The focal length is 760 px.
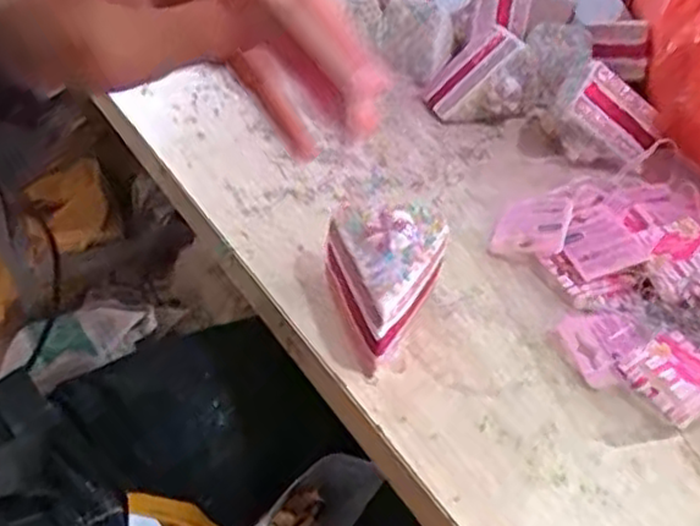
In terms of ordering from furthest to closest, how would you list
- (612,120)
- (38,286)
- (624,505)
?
(38,286) → (612,120) → (624,505)

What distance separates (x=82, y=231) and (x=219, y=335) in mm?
1084

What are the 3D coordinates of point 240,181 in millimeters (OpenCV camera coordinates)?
(-74, -55, 517)

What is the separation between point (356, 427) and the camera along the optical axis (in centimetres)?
37.7

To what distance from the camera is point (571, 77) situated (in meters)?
0.643

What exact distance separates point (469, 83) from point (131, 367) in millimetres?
349

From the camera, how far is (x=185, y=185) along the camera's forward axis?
0.506 meters

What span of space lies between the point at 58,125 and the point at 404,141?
1.203 metres

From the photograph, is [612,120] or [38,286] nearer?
[612,120]

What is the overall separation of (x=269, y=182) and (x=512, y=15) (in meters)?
0.300

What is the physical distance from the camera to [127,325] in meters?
1.210

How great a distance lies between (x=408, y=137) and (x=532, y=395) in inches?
10.85

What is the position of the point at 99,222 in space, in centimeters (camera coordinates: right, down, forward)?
(-48.8, -8.0, 150.1)

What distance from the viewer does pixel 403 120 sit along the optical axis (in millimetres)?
619

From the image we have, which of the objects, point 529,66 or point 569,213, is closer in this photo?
point 569,213

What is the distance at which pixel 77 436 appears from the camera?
1.466 feet

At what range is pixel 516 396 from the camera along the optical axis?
386 millimetres

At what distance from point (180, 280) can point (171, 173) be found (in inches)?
36.38

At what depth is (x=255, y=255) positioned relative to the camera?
1.489ft

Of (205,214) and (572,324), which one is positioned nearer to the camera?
(572,324)

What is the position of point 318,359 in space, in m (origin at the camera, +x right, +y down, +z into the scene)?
(-0.017, 0.050, 0.398)

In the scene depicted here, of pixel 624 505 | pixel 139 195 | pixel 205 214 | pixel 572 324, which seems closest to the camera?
pixel 624 505

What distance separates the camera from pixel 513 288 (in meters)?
0.458
